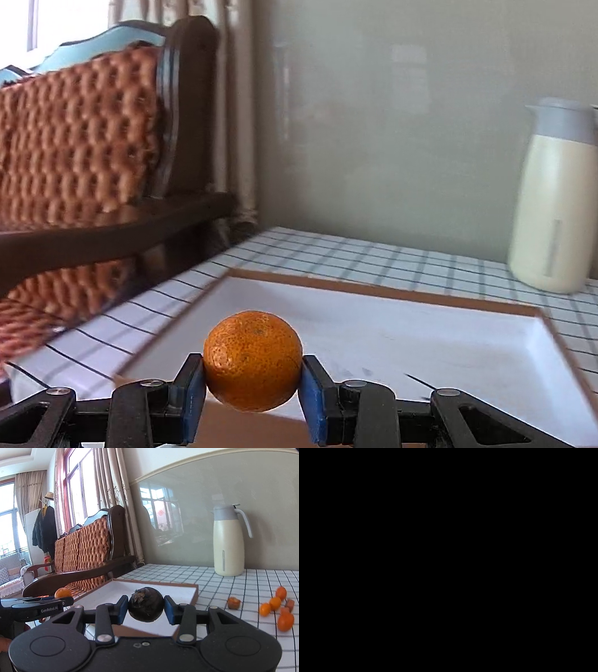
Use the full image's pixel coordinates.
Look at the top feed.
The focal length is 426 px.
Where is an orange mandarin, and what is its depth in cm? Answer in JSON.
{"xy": [252, 360], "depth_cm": 13.5}
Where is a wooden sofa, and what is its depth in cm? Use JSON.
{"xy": [38, 190], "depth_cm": 81.3}
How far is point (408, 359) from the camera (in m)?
0.36
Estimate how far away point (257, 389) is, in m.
0.14
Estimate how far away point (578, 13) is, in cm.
45.6
